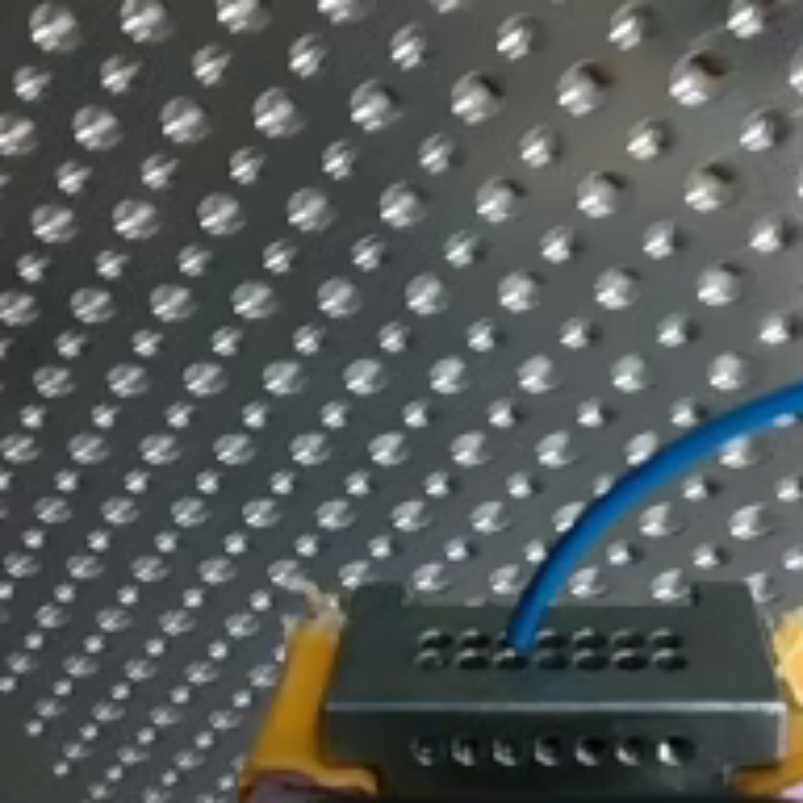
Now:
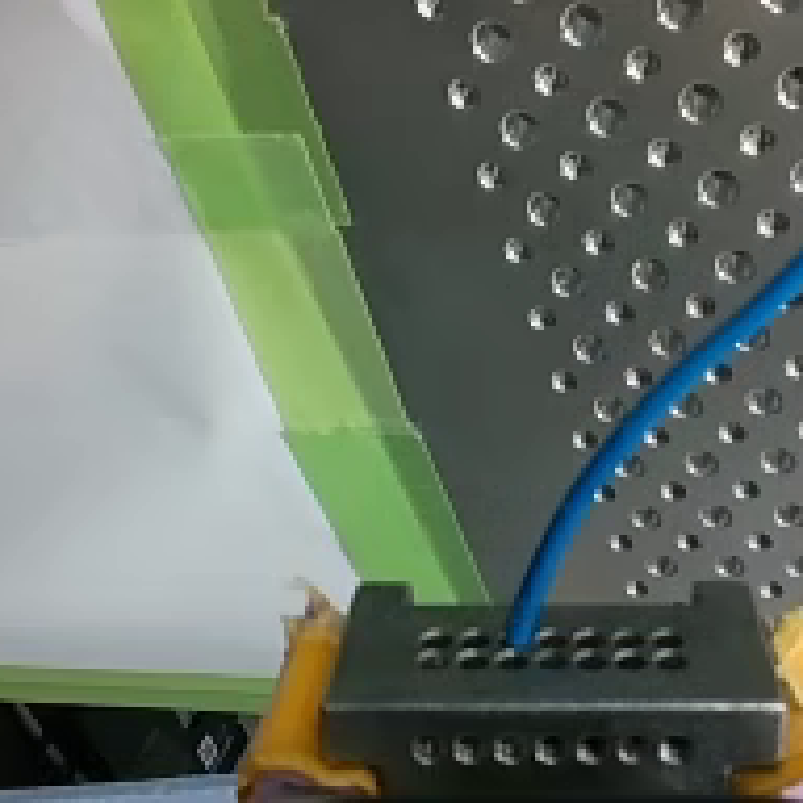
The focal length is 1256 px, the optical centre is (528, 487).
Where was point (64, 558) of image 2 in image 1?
out of view
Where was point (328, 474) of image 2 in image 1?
out of view
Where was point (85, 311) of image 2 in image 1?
out of view
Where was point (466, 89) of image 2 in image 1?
out of view
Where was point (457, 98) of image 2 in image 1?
out of view
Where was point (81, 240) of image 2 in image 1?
out of view
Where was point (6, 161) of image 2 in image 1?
out of view
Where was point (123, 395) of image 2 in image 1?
out of view
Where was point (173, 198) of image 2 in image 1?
out of view
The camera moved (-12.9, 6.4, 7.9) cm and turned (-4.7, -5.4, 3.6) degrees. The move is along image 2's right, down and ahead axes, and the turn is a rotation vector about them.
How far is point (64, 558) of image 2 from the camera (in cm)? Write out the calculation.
Same point in image 1: out of view, so can't triangulate
Depth by eye ≈ 45.7 cm
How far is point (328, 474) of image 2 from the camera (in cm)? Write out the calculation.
Same point in image 1: out of view, so can't triangulate
Depth by eye ≈ 38.0 cm
